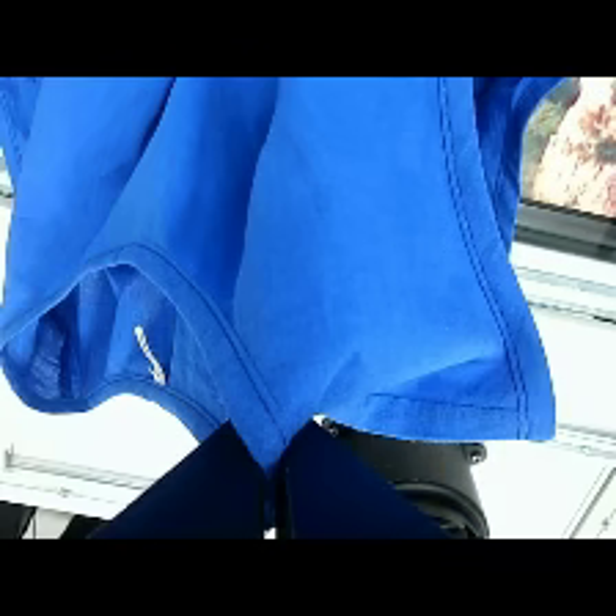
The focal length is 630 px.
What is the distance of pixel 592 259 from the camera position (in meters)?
0.39

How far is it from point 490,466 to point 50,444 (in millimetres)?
341

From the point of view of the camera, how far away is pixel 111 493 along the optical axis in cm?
52.1

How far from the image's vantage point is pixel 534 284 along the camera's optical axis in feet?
1.31

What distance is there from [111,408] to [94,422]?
0.069ft

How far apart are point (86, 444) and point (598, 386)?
0.38m

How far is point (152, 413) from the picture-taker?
0.47 meters

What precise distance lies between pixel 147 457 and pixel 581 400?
0.32 m

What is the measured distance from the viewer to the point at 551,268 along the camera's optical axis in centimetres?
39.3

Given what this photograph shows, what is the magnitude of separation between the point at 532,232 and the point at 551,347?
0.09 meters

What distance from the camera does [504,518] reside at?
1.667 ft

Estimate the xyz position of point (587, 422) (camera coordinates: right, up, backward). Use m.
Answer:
(0.228, -0.058, -0.453)

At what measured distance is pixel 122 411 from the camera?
0.47 m

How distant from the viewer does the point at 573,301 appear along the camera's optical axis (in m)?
0.40

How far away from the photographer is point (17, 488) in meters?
0.53

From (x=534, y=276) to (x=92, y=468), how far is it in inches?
14.14

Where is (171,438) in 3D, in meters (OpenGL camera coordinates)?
(-0.074, -0.075, -0.485)

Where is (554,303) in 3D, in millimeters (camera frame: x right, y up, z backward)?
(184, 24, -406)
